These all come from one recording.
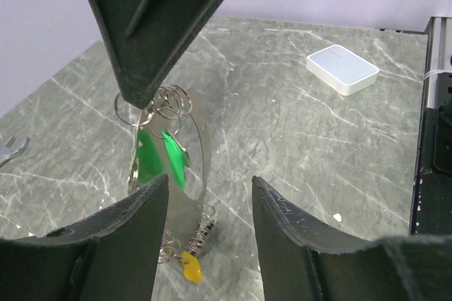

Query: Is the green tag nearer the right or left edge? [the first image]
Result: left
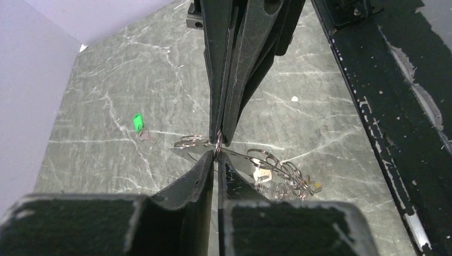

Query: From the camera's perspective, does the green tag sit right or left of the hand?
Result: left
